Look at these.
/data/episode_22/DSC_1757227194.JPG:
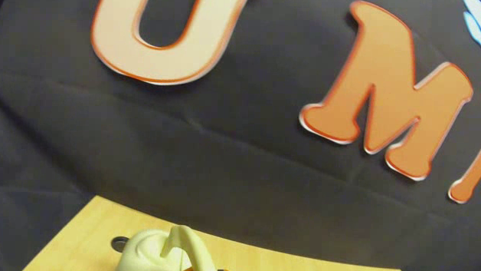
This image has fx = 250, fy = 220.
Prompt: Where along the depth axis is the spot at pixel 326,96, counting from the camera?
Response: Measured from the camera, the spot at pixel 326,96 is 17.4 inches away.

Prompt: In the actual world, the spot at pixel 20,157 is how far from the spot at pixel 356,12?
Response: In the real scene, the spot at pixel 20,157 and the spot at pixel 356,12 are separated by 36.2 inches, point to point.

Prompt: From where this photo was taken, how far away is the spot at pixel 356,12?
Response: In this image, the depth of the spot at pixel 356,12 is roughly 14.8 inches.

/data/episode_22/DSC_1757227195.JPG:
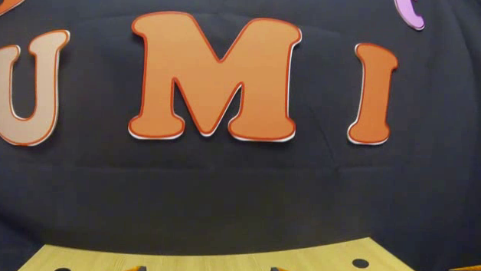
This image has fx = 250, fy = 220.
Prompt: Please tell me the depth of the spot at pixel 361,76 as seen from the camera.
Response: Looking through the camera, the spot at pixel 361,76 is about 23.3 inches away.

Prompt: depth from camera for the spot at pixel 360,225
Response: The distance from the camera to the spot at pixel 360,225 is 26.8 inches.

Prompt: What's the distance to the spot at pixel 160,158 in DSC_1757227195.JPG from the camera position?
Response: From where the picture was taken, the spot at pixel 160,158 in DSC_1757227195.JPG is about 21.2 inches away.

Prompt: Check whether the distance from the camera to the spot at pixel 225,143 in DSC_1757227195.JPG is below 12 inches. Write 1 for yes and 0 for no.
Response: 0

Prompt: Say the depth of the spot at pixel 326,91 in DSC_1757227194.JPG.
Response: Measured from the camera, the spot at pixel 326,91 in DSC_1757227194.JPG is 17.3 inches away.

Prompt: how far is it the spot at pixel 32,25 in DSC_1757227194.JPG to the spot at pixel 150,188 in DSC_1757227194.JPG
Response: The 3D distance between the spot at pixel 32,25 in DSC_1757227194.JPG and the spot at pixel 150,188 in DSC_1757227194.JPG comes to 22.7 inches.

